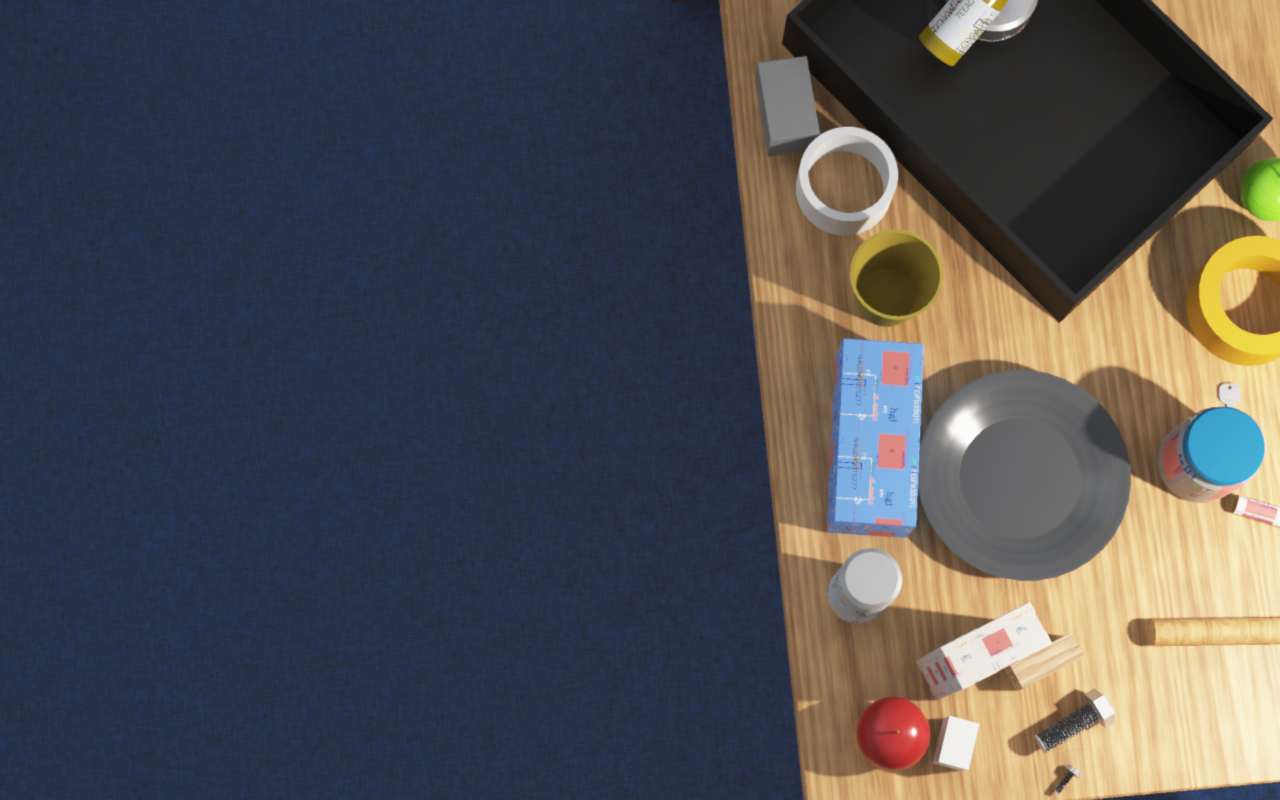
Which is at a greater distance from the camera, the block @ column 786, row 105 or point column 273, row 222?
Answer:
Point column 273, row 222
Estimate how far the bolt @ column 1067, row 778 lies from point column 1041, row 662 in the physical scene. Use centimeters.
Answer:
11 cm
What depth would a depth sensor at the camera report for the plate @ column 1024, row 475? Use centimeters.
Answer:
194 cm
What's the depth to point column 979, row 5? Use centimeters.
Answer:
195 cm
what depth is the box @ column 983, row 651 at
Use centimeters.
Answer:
175 cm
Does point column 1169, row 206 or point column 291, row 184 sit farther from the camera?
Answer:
Point column 291, row 184
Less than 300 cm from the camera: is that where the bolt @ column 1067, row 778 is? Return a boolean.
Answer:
True
